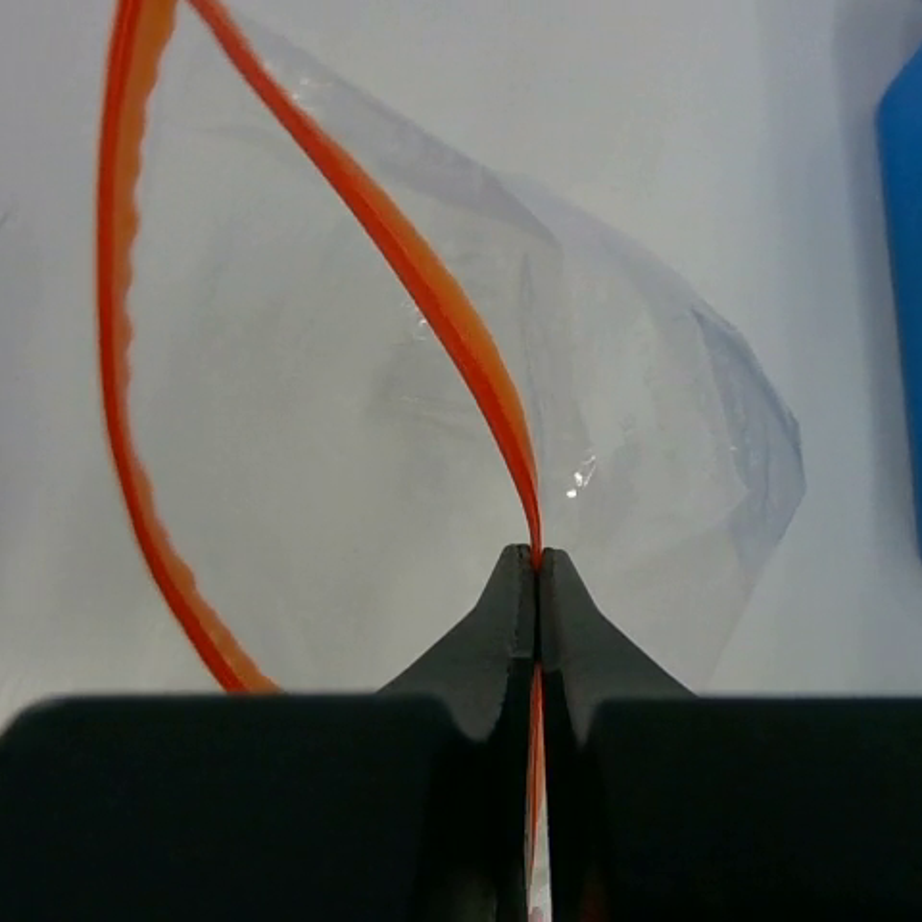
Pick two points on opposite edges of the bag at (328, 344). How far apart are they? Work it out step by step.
Physical span ≈ 32.9 cm
Endpoints: (100, 344), (744, 344)
Apparent span = 744 - 100 = 644 px
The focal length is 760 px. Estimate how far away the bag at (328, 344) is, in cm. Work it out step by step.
Distance = focal length × physical span / apparent span = 760 × 32.9 / 644 = 38.8 cm
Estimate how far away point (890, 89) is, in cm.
47.3
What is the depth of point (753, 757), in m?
0.03
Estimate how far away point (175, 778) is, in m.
0.03
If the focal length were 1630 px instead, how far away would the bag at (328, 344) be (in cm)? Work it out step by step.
Distance = focal length × physical span / apparent span = 1630 × 32.9 / 644 = 83.3 cm
